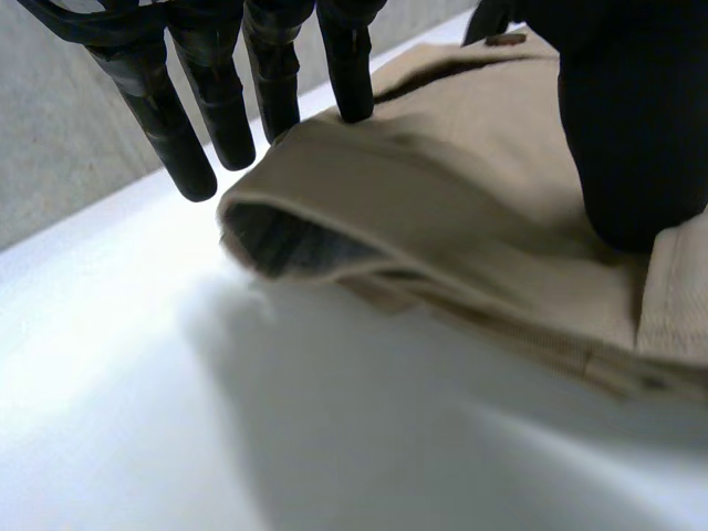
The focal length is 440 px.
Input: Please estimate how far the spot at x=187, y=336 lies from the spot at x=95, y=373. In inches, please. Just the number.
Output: 2.2
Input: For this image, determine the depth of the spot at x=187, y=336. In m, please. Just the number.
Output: 0.268
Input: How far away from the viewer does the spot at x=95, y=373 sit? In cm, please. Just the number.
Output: 26.0
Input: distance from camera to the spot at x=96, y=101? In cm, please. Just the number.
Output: 50.0
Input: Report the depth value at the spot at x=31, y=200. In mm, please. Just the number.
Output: 489
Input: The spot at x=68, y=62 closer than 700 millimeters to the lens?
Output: yes
